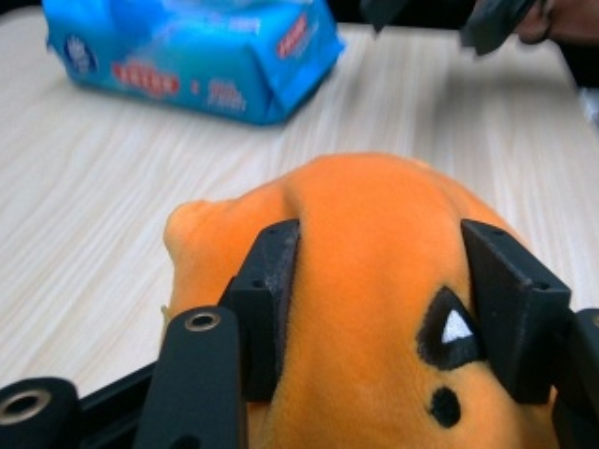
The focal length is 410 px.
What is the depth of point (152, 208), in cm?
24.0
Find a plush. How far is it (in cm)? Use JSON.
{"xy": [390, 384], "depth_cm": 7.2}
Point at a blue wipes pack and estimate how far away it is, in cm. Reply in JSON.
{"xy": [229, 58], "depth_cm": 26.4}
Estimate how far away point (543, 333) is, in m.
0.070
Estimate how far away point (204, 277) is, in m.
0.097
